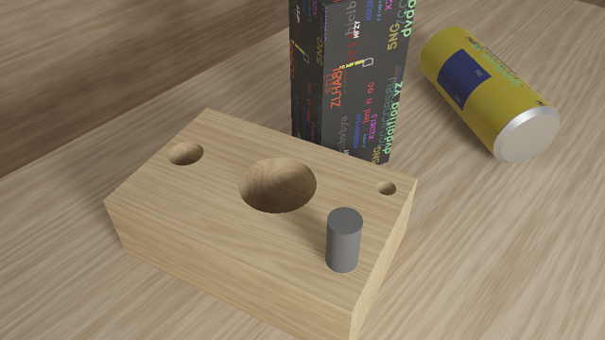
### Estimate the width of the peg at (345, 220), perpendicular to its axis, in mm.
17

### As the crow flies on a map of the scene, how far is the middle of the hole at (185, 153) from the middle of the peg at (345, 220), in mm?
124

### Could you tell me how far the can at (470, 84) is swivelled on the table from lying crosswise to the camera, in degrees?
75

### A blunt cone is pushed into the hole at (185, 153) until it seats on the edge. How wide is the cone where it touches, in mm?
23

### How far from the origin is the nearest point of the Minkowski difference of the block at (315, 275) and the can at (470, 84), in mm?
94

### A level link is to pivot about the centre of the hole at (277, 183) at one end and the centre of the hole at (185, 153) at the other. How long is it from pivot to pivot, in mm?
65

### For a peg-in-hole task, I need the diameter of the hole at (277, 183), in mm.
46

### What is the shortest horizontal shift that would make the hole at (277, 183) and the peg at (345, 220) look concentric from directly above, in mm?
64

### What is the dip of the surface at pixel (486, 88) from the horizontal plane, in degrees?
39

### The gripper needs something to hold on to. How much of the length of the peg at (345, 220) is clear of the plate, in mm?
31

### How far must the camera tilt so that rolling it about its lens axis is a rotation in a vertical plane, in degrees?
44

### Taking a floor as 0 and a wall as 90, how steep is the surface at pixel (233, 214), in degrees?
0

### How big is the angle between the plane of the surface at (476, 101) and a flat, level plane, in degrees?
65

